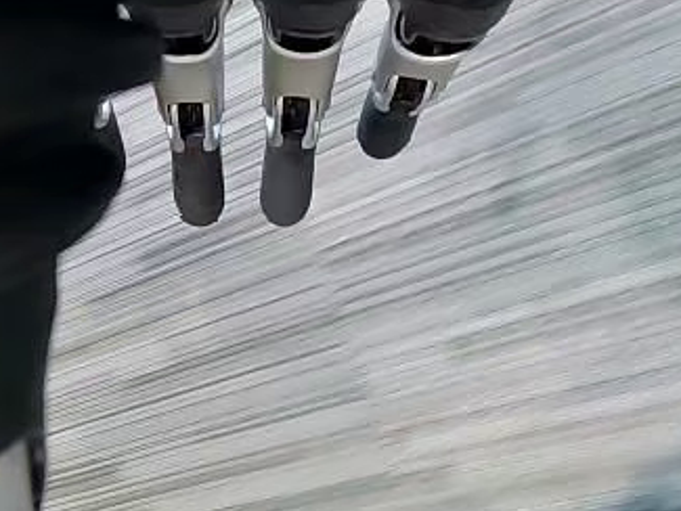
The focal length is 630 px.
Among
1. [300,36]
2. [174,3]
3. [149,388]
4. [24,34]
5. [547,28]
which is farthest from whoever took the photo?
[149,388]

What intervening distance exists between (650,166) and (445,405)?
234 millimetres

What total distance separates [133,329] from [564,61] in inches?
18.13

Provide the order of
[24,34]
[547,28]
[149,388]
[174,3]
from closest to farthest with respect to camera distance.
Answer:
[24,34]
[174,3]
[547,28]
[149,388]

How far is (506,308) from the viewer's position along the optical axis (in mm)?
516

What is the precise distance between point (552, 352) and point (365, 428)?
16.3 cm

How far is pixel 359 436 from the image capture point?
55.7 cm

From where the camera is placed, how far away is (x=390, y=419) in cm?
54.8

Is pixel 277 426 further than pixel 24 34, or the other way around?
pixel 277 426

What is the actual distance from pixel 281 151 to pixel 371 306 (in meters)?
0.393

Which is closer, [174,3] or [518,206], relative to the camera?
[174,3]

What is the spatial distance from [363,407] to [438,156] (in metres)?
0.222

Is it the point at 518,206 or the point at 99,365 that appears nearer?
the point at 518,206

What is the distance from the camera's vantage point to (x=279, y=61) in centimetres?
13.2

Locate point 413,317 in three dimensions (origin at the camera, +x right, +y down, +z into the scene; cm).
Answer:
(5.9, 5.1, 54.0)

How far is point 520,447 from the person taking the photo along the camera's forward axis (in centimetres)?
51.6

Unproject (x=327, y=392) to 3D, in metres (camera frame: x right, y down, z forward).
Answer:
(-0.012, 0.121, 0.566)

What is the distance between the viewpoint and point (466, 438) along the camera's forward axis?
0.529m

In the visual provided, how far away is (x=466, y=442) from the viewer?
1.737ft

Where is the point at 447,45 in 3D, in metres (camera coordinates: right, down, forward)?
(0.021, -0.042, 0.128)

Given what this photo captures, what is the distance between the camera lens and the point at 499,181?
51.3cm

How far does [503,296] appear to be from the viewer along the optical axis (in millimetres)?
516

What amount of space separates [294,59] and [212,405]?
521 mm
